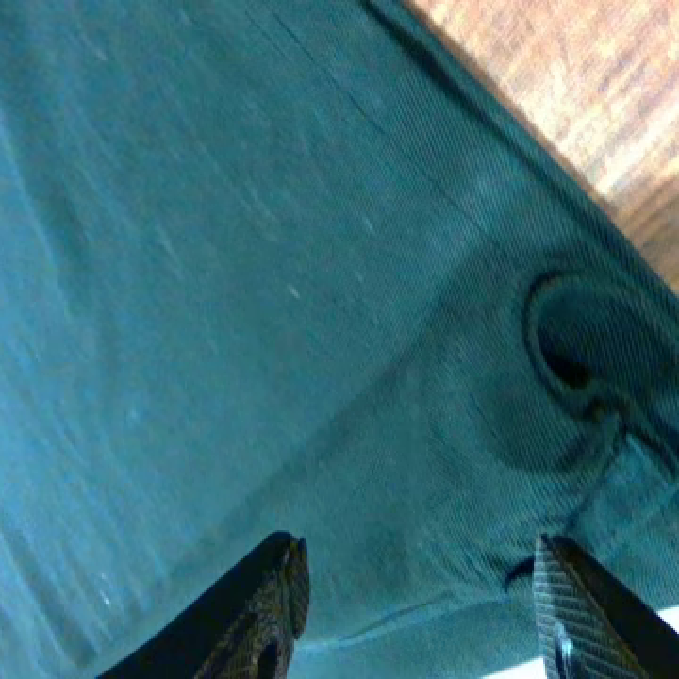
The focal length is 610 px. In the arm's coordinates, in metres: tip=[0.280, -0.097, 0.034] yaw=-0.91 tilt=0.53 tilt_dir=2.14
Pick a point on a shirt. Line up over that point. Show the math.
Shirt: pixel (615, 395)
Spot straight below the gripper: (514, 447)
Gap right in the image ≈ 0.017 m
Gap up in the image ≈ 0.016 m
Image right, in the arm's axes = (cos(yaw), sin(yaw)) = (cos(-0.91), sin(-0.91)) = (0.614, -0.790)
Image up, in the arm's axes = (-sin(yaw), cos(yaw)) = (0.790, 0.614)
Move = gap right * image right + gap up * image up = 0.017 * (0.614, -0.790) + 0.016 * (0.790, 0.614) = (0.023, -0.004) m
Goal = tip + move = (0.280, -0.097) + (0.023, -0.004) = (0.303, -0.101) m
Length of the move = sqrt(0.023^2 + (-0.004)^2) = 0.023 m
Lined up to begin with (within 0.02 m)? 0.023 >= 0.02, so no
